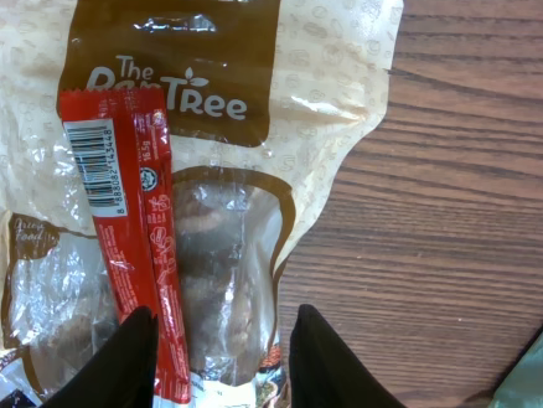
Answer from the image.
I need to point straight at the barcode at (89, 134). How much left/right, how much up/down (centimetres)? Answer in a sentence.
The lateral and vertical move bringing the gripper in line with the barcode is 4.1 cm left and 3.0 cm up.
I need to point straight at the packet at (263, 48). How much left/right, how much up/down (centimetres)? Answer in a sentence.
The lateral and vertical move bringing the gripper in line with the packet at (263, 48) is 1.6 cm right and 5.3 cm up.
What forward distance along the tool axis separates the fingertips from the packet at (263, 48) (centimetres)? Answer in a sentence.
The approach-axis offset between the TCP and the packet at (263, 48) is 7.7 cm.
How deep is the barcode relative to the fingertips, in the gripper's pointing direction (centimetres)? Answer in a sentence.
Looking down the gripper's axis, the fingertips are behind the barcode by 5.2 cm.
